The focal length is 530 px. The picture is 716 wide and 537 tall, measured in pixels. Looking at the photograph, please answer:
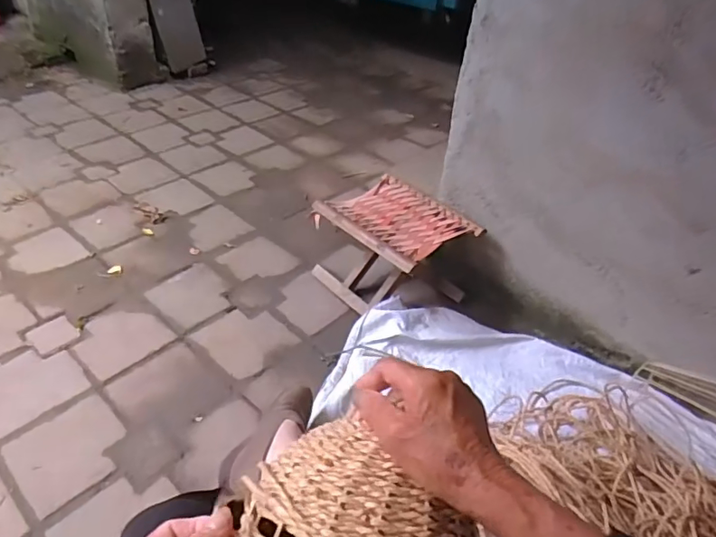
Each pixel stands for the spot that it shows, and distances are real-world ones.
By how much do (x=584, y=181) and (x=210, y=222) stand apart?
1.046 meters

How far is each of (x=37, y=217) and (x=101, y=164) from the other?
0.349 meters

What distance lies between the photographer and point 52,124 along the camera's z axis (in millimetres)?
2109

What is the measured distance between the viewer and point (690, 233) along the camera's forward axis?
3.332ft

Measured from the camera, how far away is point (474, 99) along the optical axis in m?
1.174

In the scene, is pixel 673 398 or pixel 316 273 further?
pixel 316 273

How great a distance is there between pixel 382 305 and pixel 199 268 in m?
0.511

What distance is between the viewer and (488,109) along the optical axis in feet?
3.829

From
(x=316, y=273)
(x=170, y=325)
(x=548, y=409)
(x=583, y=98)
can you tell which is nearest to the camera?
(x=583, y=98)

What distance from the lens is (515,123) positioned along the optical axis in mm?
1147

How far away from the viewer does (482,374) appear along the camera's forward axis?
1213mm

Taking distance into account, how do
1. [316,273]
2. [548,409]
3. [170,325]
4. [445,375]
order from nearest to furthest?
[445,375] < [548,409] < [170,325] < [316,273]

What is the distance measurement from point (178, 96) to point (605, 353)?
207.2 cm

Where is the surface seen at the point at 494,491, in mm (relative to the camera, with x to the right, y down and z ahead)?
(84, 137, 326)

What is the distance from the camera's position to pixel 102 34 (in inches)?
88.10

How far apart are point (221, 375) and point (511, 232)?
753mm

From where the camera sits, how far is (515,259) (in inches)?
51.73

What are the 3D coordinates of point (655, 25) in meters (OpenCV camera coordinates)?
(0.490, -0.399, 0.881)

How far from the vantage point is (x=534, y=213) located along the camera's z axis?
123.3cm

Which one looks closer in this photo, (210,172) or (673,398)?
(673,398)

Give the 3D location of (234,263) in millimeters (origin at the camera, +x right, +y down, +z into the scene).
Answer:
(-339, -13, 1445)

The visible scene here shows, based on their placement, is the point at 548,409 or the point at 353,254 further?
the point at 353,254

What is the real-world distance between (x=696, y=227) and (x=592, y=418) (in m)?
0.435
